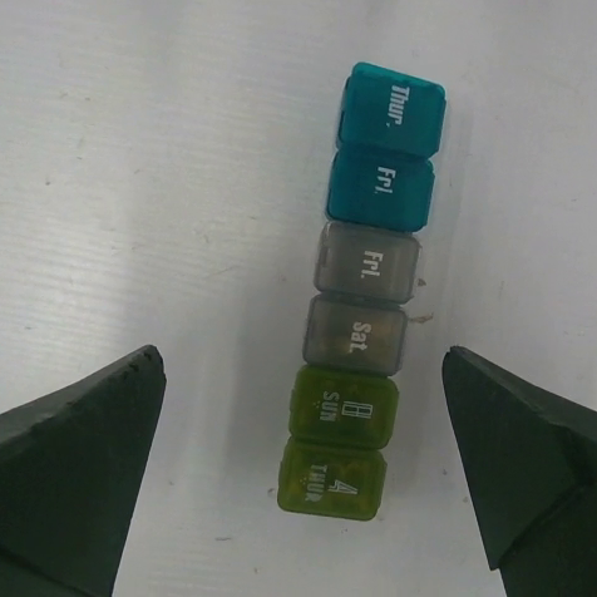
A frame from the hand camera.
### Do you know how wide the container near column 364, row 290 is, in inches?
I'd estimate 1.1 in.

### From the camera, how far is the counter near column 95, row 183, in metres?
About 0.201 m from the camera.

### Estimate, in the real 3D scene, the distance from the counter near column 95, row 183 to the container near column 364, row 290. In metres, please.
About 0.119 m, straight-line.

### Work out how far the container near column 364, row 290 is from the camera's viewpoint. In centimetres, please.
The depth is 19.0 cm.

